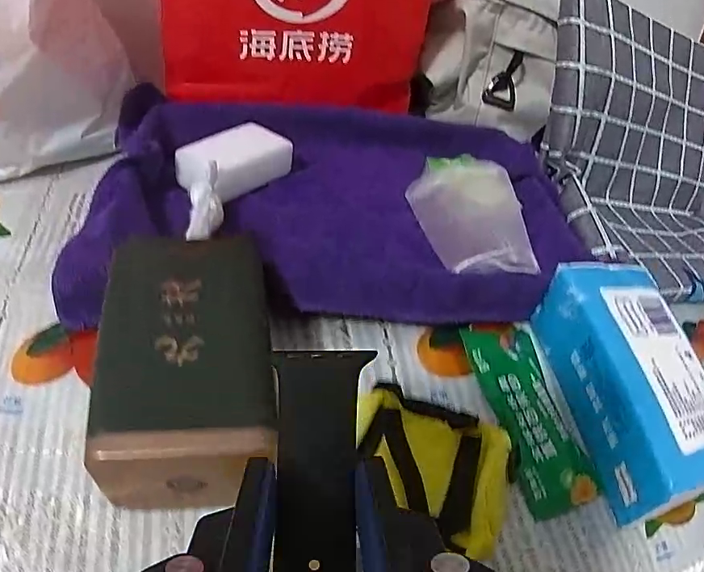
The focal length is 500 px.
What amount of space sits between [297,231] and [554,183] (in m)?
0.248

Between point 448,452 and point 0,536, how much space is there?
22.9cm

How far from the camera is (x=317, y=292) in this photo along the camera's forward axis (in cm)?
28.0

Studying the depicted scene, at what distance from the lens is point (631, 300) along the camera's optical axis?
0.932 feet

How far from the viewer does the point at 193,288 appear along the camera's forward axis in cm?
22.1

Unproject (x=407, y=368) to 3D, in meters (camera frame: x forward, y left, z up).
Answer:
(0.290, -0.033, -0.048)

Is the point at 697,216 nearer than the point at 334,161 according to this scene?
No

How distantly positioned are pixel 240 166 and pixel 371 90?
0.162 meters

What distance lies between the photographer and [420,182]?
394 millimetres

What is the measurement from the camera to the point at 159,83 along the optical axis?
0.421 m

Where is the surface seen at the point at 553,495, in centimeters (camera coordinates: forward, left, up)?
(24.4, -11.5, -11.3)

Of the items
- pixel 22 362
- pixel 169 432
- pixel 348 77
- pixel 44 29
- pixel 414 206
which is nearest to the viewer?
pixel 169 432

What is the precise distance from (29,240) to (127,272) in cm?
15.6

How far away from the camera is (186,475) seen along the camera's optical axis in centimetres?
18.1

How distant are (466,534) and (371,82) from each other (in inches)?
14.85

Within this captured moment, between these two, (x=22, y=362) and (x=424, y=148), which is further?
(x=424, y=148)

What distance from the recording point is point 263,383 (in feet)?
0.644

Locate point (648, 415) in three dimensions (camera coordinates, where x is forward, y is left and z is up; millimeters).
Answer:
(226, -161, -64)

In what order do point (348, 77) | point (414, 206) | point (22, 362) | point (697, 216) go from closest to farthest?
1. point (22, 362)
2. point (414, 206)
3. point (348, 77)
4. point (697, 216)

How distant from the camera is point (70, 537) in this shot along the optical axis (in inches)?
7.26

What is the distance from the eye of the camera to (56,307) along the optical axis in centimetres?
25.6

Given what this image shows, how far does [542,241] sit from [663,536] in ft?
0.769

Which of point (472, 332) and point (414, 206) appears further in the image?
point (414, 206)
